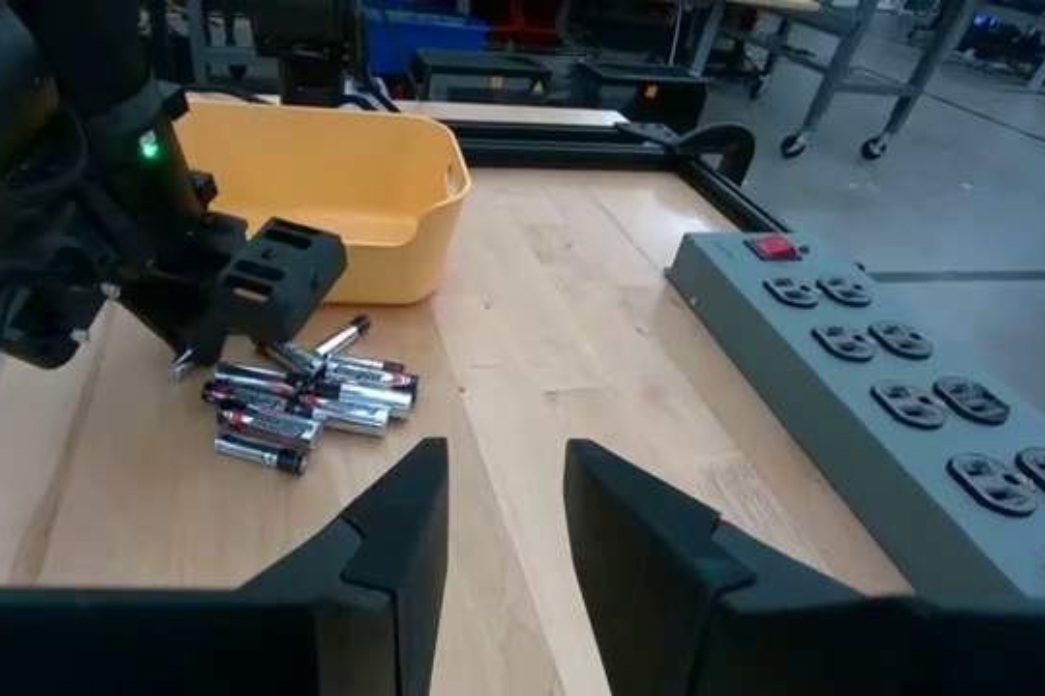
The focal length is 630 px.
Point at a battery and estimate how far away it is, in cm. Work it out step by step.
Position in the image: (281, 457)
Opposite edges: (216, 442), (306, 465)
Apparent size = √((306 - 216)² + (465 - 442)²) = 93 px
Real size ≈ 4.4 cm
Depth = focal length × real size / apparent size = 630 × 4.4 / 93 = 29.8 cm
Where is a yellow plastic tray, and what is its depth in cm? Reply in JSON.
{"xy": [355, 173], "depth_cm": 46.2}
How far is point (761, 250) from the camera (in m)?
0.42
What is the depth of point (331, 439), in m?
0.30
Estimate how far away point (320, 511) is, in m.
0.27
